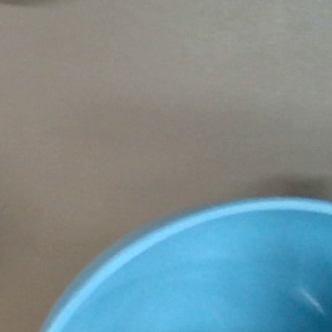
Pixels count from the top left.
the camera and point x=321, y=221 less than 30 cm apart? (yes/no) Yes
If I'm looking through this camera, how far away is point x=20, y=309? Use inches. It's roughly 17.0 in from the lens.
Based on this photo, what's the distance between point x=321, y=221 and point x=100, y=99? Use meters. Best guess: 0.272 m.
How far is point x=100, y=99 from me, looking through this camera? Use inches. 16.3 in or so.
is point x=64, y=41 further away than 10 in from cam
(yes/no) Yes
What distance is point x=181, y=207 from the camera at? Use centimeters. Roughly 44.8 cm from the viewpoint.
